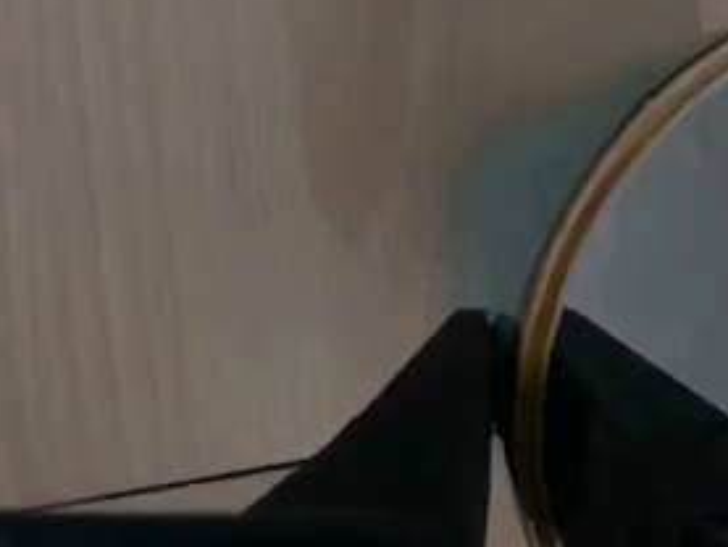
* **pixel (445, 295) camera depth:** 23.0 cm.
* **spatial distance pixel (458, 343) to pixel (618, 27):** 15.8 cm.
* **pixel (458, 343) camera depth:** 9.4 cm.
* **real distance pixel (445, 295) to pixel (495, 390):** 13.4 cm.
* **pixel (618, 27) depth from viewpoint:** 22.0 cm.
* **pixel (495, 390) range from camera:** 9.7 cm.
